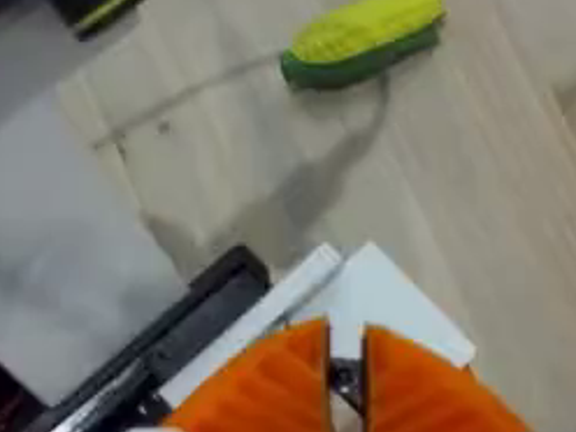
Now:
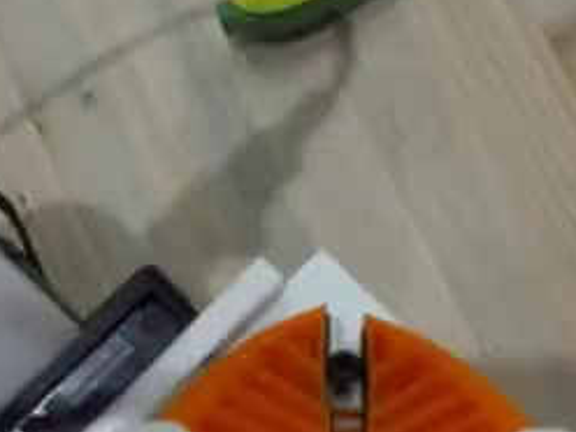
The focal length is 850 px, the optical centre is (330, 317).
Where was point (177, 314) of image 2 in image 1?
[263, 282]
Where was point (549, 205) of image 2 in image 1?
[551, 235]
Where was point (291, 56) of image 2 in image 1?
[338, 102]
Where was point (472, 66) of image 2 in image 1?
[491, 116]
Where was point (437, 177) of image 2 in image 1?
[457, 208]
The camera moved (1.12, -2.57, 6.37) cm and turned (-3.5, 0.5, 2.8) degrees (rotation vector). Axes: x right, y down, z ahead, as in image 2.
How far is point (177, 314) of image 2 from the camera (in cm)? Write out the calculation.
Same point in image 1: (263, 282)
Lens distortion: small
With the camera's turn undone = (263, 282) rotated by (3.5, -0.5, -2.8) degrees = (252, 233)
Shift in y = 233 - 314 = -81 px
Pixels from centre = 233 - 317 = -84 px
Depth = (focal length · move down - pixels from centre · move ahead) / shift = (850 · (-2.57) - (-84) · 6.37) / (-81) = (-2184.5 - (-535.08)) / (-81) = -1649.42 / (-81) = 20.4 cm
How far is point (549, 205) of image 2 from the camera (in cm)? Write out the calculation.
Same point in image 1: (551, 235)
Lens distortion: small
With the camera's turn undone = (551, 235) rotated by (3.5, -0.5, -2.8) degrees = (539, 172)
Shift in y = 172 - 205 = -33 px
Pixels from centre = 172 - 317 = -145 px
Depth = (focal length · move down - pixels from centre · move ahead) / shift = (850 · (-2.57) - (-145) · 6.37) / (-33) = (-2184.5 - (-923.65)) / (-33) = -1260.85 / (-33) = 38.2 cm
